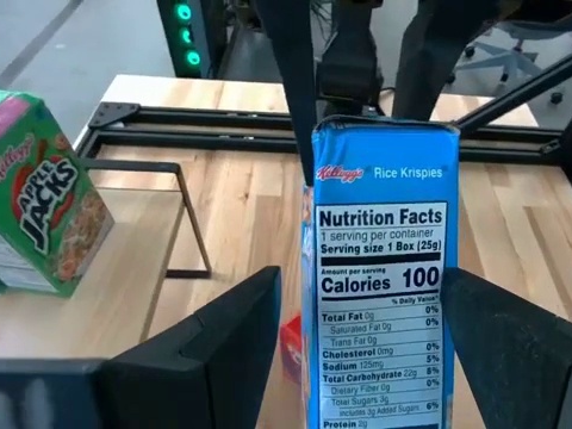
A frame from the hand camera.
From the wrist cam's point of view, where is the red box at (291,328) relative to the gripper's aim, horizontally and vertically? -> 43 mm left and 128 mm down
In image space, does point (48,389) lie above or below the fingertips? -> below
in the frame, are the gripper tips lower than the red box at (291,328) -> no
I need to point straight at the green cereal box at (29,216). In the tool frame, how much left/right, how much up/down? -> 191 mm left and 22 mm down
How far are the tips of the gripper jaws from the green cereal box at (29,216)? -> 226 mm
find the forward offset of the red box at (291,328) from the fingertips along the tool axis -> 156 mm
